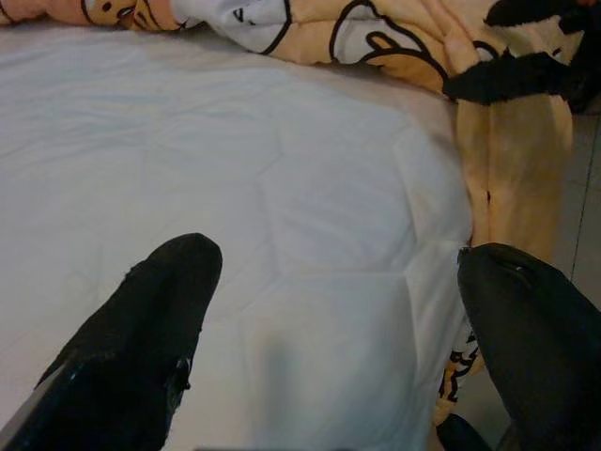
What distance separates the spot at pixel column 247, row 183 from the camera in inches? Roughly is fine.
12
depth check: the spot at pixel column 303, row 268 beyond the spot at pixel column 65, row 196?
No
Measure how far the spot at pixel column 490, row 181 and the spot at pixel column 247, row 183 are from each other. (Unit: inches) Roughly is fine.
8
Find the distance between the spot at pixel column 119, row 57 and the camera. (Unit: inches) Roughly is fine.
17
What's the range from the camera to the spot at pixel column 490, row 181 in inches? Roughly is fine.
13
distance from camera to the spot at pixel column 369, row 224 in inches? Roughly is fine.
11
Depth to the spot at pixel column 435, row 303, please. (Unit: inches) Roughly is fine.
11
